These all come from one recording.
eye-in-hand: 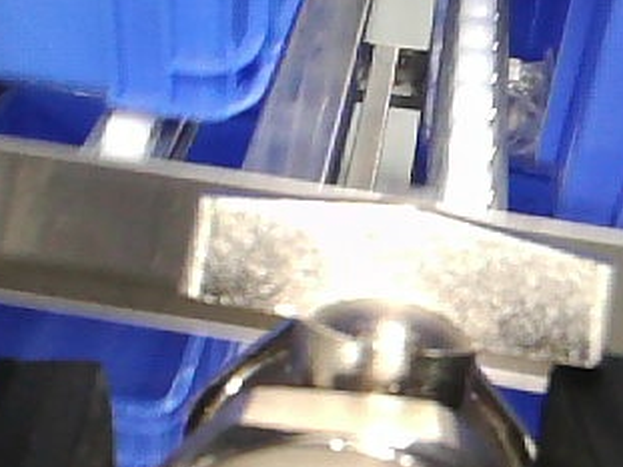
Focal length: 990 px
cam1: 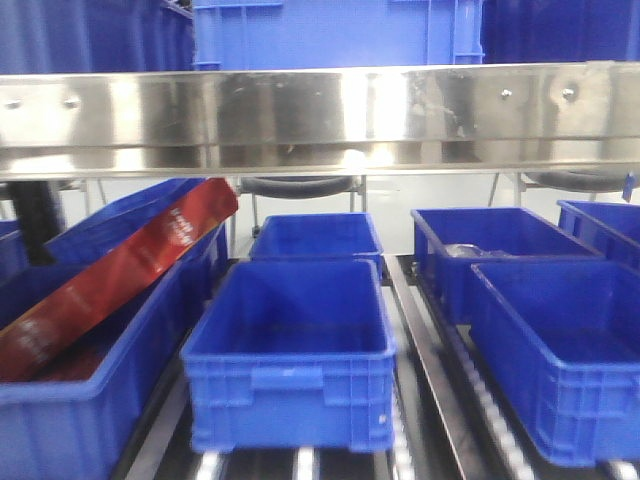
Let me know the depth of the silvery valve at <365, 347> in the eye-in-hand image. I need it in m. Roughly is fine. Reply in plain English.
The camera is 0.11 meters from the silvery valve at <365, 347> in the eye-in-hand image.
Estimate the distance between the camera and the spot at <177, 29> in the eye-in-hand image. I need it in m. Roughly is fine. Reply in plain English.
I'd estimate 0.46 meters.
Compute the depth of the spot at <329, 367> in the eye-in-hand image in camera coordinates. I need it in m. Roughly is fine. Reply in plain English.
It's roughly 0.11 meters from the lens.
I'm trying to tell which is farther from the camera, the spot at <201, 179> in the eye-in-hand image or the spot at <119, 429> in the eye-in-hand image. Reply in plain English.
I'd go with the spot at <119, 429> in the eye-in-hand image.
